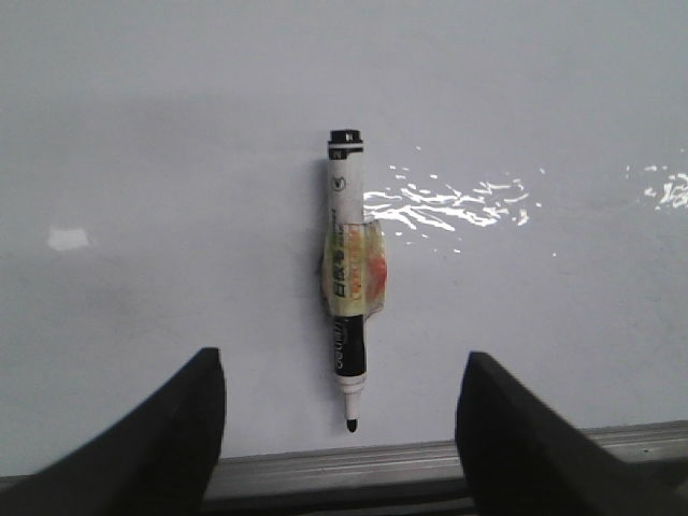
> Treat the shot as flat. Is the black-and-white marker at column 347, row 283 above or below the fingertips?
above
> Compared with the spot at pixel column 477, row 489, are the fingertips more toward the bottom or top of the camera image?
top
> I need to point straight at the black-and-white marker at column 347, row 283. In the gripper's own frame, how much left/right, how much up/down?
right by 0.003 meters, then down by 0.027 meters
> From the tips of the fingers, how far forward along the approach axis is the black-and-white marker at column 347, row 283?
roughly 0.109 meters
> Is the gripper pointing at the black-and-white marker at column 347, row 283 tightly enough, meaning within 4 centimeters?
yes
